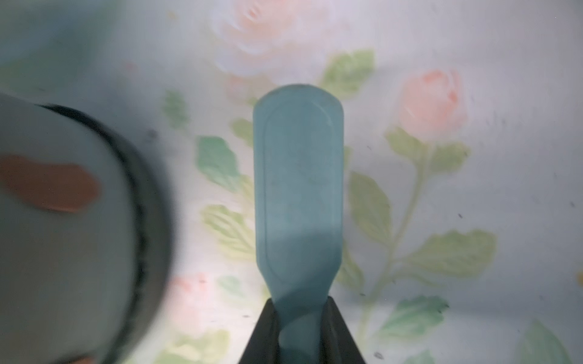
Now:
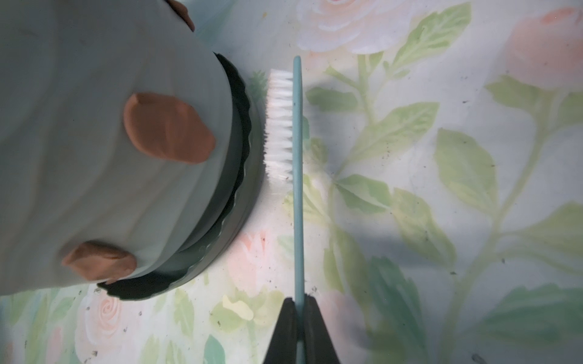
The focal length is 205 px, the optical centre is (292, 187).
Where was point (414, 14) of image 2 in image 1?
[329, 51]
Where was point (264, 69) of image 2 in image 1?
[181, 89]
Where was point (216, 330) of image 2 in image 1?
out of view
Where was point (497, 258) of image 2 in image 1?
[390, 279]
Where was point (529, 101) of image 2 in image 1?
[413, 151]
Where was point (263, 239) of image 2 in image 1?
[202, 281]
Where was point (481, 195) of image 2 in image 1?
[380, 230]
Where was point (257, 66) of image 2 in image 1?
[171, 83]
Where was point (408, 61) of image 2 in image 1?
hidden
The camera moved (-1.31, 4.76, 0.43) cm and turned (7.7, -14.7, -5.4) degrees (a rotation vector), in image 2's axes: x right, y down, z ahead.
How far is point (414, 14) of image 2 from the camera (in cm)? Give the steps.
Match in image 1: (329, 51)
Lens distortion: small, but non-square pixels can throw off triangulation
Depth by eye ≈ 15.1 cm
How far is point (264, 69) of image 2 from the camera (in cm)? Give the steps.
Match in image 1: (181, 89)
Lens distortion: small, but non-square pixels can throw off triangulation
Depth by eye ≈ 20.0 cm
